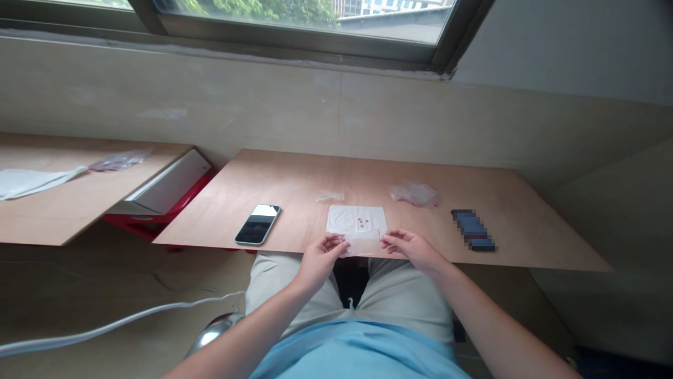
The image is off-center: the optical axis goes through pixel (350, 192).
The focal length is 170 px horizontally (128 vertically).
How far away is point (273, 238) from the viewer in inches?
17.96

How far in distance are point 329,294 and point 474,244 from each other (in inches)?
16.90

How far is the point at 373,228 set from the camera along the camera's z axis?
19.44 inches

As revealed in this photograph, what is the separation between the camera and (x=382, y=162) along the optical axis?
2.382ft

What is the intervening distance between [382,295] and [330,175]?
498 mm

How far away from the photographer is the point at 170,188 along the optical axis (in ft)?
1.995

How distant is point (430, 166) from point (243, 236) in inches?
29.46

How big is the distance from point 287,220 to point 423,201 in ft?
1.466

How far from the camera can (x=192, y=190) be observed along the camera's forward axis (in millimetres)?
710

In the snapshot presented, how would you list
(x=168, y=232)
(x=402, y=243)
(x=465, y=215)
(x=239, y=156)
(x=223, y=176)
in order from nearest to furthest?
(x=402, y=243) → (x=168, y=232) → (x=465, y=215) → (x=223, y=176) → (x=239, y=156)

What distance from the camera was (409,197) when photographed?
58.9 cm

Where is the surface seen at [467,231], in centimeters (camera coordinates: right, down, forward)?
(34.3, 15.2, 50.4)

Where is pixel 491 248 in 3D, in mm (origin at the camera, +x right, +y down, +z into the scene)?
(396, 212, 482)

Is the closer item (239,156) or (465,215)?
(465,215)

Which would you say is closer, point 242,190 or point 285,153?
point 242,190

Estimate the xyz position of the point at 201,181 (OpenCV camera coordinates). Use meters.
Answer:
(-0.663, -0.062, 0.761)

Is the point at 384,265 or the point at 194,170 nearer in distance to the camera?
the point at 384,265

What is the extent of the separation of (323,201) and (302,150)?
0.340 meters

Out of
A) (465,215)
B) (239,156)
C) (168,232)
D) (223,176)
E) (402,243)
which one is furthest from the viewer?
(239,156)

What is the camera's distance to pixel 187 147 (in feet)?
2.265

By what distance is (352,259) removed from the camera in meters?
1.009

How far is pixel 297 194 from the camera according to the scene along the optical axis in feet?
1.871

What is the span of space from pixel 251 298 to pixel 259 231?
18.8 centimetres
